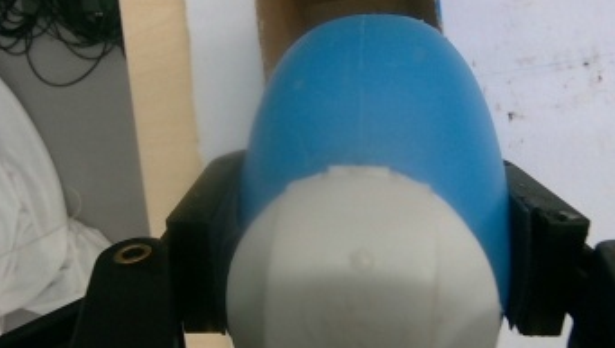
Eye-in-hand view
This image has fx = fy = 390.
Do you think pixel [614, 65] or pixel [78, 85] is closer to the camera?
Pixel [614, 65]
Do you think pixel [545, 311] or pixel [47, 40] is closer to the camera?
Pixel [545, 311]
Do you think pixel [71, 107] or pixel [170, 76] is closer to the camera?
Pixel [170, 76]
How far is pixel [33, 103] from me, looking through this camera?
Roughly 1.3 m
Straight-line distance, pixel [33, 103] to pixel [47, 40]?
Roughly 0.2 m
